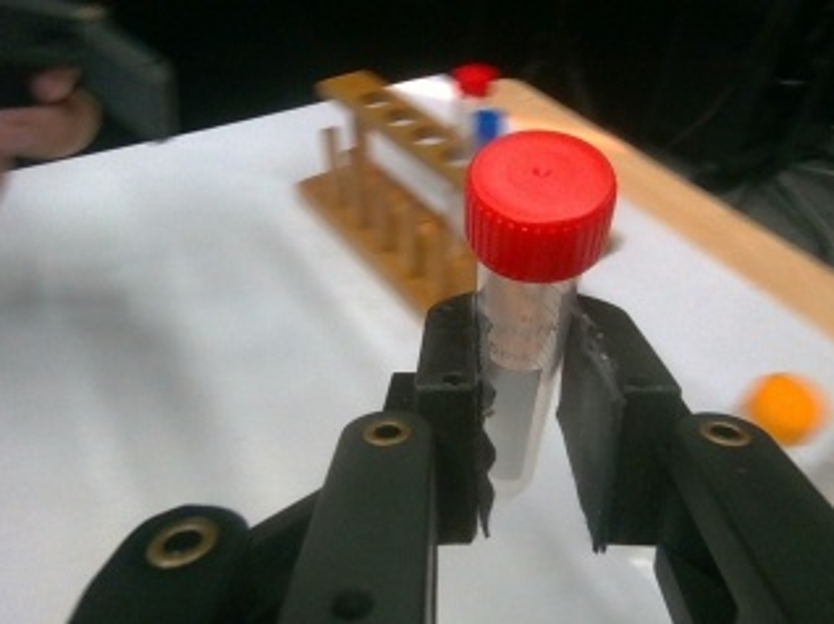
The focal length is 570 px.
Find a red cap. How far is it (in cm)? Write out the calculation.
Location: (541, 182)
Edges: (540, 132), (540, 281)
Span in pixels = 281 − 132 = 149 px
True span ≈ 1.8 cm
Distance = focal length × true span ÷ span in pixels = 570 × 1.8 ÷ 149 = 6.9 cm
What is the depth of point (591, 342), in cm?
8.2
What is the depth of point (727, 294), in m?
0.387
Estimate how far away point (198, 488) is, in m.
0.268
